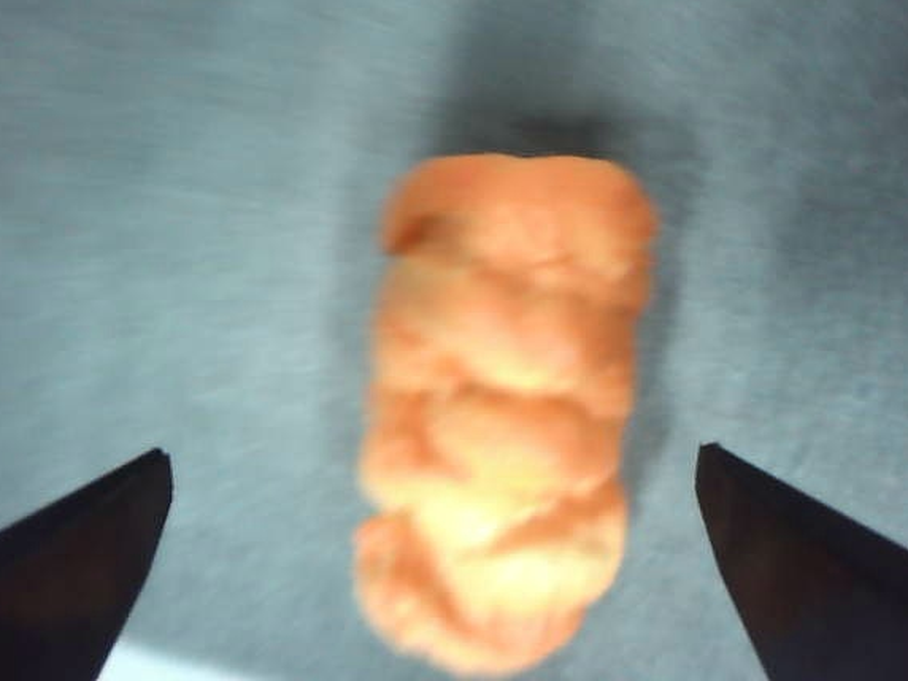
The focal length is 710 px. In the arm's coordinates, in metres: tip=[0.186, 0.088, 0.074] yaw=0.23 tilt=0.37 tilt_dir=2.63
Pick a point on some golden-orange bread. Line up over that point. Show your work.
Golden-orange bread: at (513, 296)
Where the gripper would land: (451, 453)
Error right in the picture ≈ 0.010 m
Error up in the picture ≈ 0.029 m
Picture right, in the arm's axes = (cos(yaw), sin(yaw)) = (cos(0.23), sin(0.23)) = (0.974, 0.228)
Picture up, in the arm's axes = (-sin(yaw), cos(yaw)) = (-0.228, 0.974)
Move = error right × picture right + error up × picture up = 0.010 × (0.974, 0.228) + 0.029 × (-0.228, 0.974) = (0.003, 0.031) m
Goal = tip + move = (0.186, 0.088) + (0.003, 0.031) = (0.189, 0.119) m
Length of the move = √(0.003² + 0.031²) = 0.031 m
Lined up to begin with (within 0.02 m)? 0.031 ≥ 0.02, so no
